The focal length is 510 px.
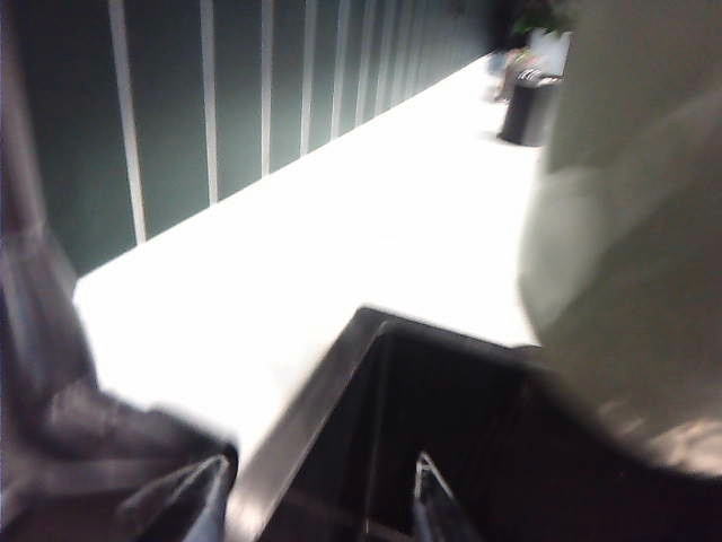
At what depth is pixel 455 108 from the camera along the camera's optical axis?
107.6cm

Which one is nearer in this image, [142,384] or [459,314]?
[142,384]

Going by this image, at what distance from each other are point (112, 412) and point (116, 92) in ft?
0.608

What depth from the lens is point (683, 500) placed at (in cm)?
35.5

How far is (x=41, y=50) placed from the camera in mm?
230

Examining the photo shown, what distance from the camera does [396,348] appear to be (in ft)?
1.237

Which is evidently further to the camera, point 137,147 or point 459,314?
point 459,314

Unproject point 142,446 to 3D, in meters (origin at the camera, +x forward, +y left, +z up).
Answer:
(0.160, 0.071, -0.054)

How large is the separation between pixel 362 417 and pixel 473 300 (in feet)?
0.443

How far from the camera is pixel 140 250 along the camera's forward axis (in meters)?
0.326

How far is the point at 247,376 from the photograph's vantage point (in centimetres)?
32.0

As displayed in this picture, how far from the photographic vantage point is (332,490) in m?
0.339

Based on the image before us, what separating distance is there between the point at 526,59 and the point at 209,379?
1.149 m

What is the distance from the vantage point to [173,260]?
34.8cm

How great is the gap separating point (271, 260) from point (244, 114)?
4.85 inches

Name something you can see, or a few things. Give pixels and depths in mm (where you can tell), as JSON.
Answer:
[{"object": "blurred mug", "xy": [632, 226]}, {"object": "small dark container", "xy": [529, 104], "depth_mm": 854}]

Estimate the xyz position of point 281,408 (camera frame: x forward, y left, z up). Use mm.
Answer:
(299, 52, -79)

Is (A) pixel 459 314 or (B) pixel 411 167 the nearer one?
(A) pixel 459 314
